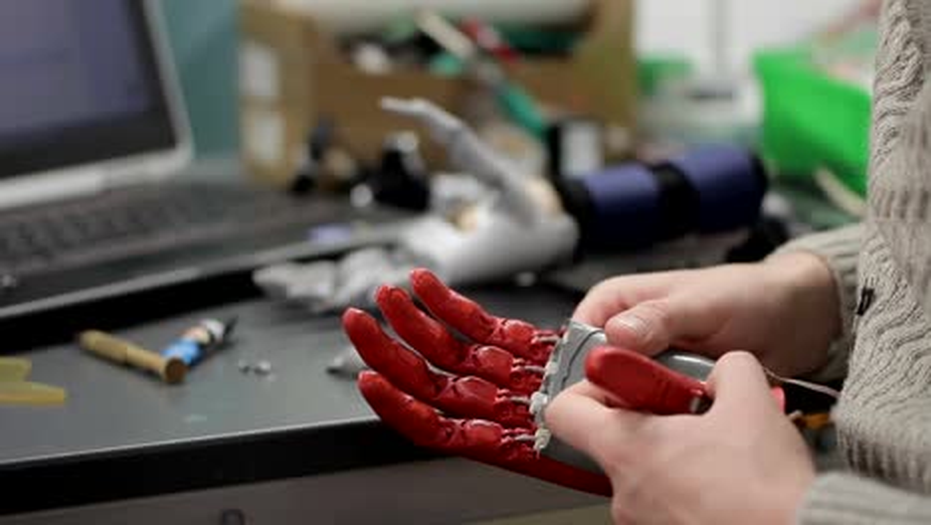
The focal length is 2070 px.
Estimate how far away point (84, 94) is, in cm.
125.1
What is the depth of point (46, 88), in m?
1.220
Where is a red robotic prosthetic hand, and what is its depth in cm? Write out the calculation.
Position in the image: (502, 380)
Opposite edges: (355, 345), (705, 408)
Size in the image = sqrt((705 - 355)^2 + (408 - 345)^2) = 356 px
Physical size ≈ 15.5 cm
Distance = focal length * physical size / size in the image = 2070 * 15.5 / 356 = 90.1 cm
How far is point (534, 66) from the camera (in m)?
1.378
